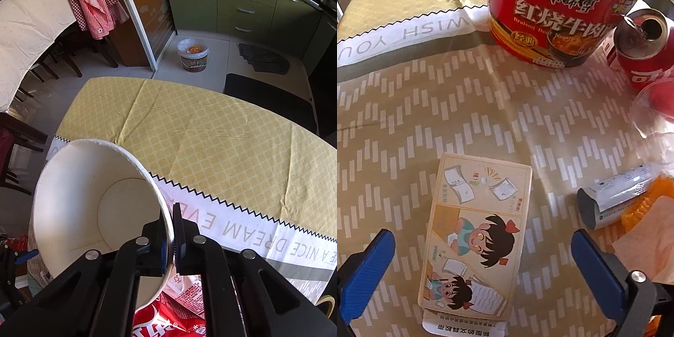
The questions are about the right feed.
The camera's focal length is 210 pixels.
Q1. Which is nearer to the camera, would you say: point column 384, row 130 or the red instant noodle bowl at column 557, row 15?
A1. I'd say the red instant noodle bowl at column 557, row 15.

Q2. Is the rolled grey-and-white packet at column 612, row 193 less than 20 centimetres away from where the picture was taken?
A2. yes

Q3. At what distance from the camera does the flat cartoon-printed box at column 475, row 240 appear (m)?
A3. It's roughly 0.114 metres from the lens.

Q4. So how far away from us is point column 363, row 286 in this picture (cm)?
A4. Depth: 6.4 centimetres.

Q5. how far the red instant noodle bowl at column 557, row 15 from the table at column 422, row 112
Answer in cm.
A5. Somewhere around 11.6 centimetres.

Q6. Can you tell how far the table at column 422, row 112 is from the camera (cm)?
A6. 14.4 centimetres.

